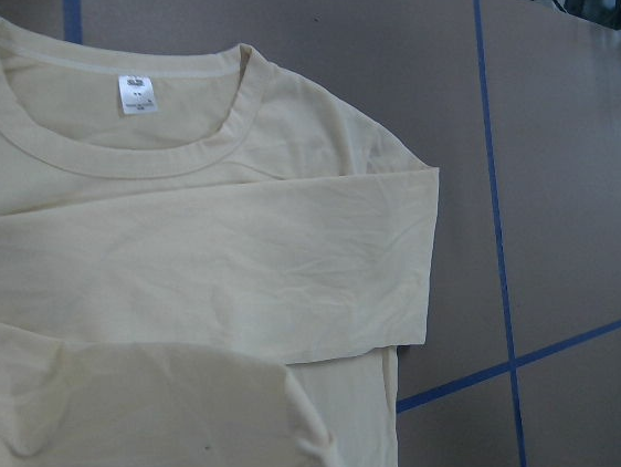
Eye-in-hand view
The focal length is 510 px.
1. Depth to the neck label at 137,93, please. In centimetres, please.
32.0 centimetres
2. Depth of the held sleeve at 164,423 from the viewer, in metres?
0.226 metres
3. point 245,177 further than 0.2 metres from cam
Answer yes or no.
yes
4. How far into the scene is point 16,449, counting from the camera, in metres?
0.253 metres
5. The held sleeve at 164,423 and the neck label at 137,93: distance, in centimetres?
20.1 centimetres
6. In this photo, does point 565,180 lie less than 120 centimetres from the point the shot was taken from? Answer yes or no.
yes
